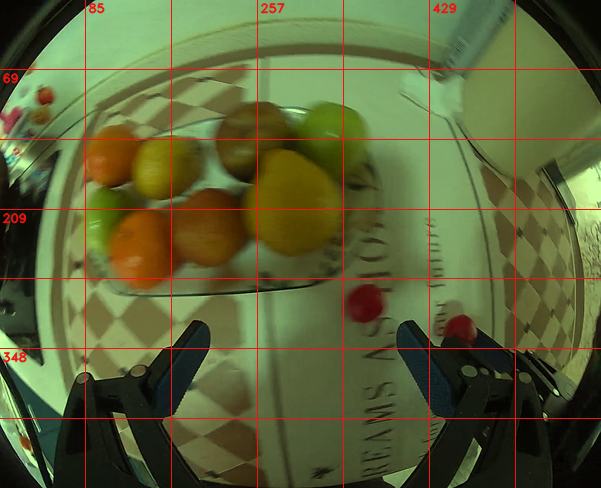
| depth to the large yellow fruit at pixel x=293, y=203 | 124 mm |
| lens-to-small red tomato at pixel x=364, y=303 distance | 158 mm |
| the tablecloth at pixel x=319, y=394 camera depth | 167 mm |
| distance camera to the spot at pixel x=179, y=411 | 161 mm |
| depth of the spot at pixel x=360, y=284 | 181 mm |
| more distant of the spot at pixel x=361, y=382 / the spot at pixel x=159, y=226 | The spot at pixel x=361, y=382 |
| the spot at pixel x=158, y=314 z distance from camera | 177 mm |
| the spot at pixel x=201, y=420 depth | 160 mm |
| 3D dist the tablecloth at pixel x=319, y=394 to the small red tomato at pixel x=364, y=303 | 88 mm |
